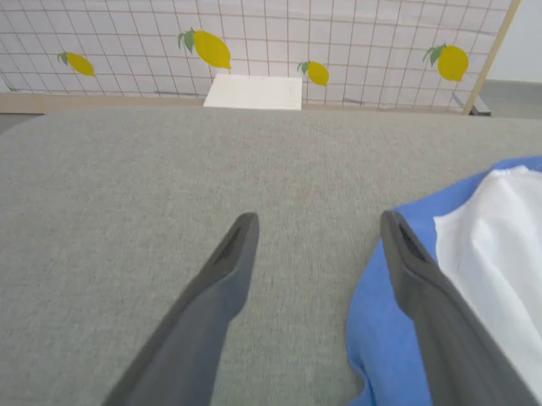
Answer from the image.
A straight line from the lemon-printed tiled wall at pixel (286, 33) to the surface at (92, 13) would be 420mm long.
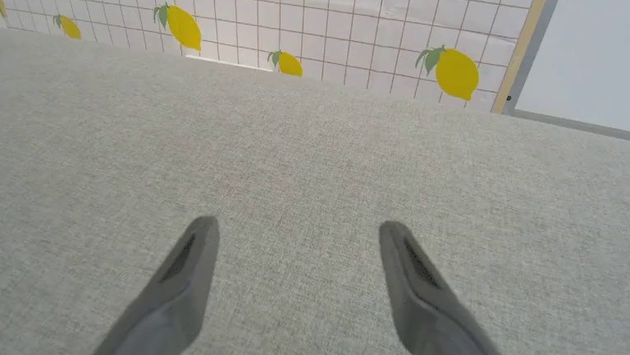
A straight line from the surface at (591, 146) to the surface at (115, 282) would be 298mm long.
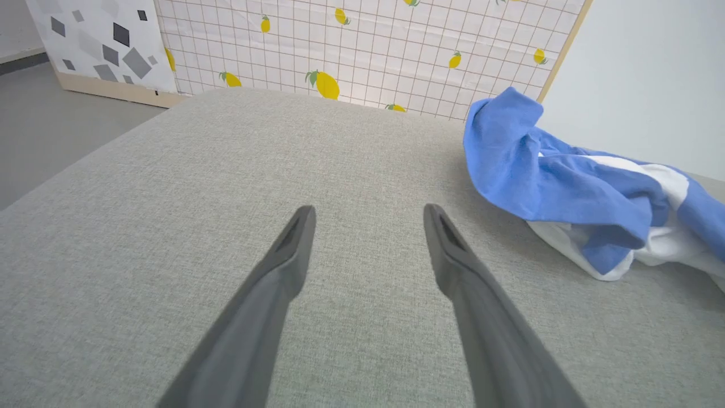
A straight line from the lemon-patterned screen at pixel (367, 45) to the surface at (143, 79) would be 822mm long.
